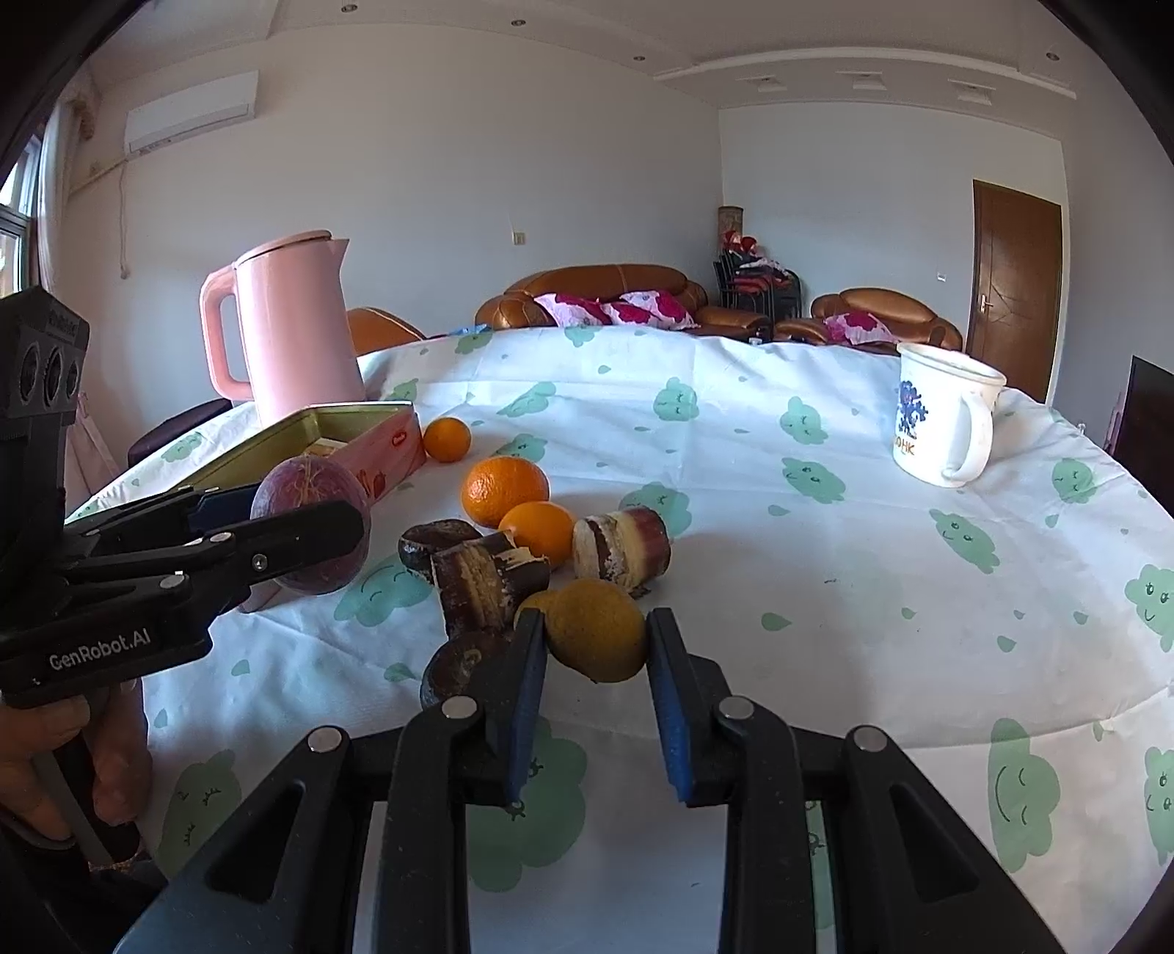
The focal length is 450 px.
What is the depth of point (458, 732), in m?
0.070
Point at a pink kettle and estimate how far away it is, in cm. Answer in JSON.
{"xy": [291, 335], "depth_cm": 37.4}
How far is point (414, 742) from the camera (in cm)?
6.6
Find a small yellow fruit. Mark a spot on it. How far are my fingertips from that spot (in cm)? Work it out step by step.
Where the fingertips would meet: pixel (596, 629), depth ~ 12.9 cm
Small yellow fruit: pixel (597, 627), depth ~ 10.6 cm
Ahead = object depth - fingertip depth = 10.6 - 12.9 = -2.3 cm
Right of the fingertips ~ 0.0 cm
Down from the fingertips ~ -0.7 cm
Distance = sqrt(ahead**2 + right**2 + down**2) = sqrt((-2.3)**2 + 0.0**2 + (-0.7)**2) = 2.4 cm
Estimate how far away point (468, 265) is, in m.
2.501
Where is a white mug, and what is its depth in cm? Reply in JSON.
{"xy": [943, 420], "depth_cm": 25.1}
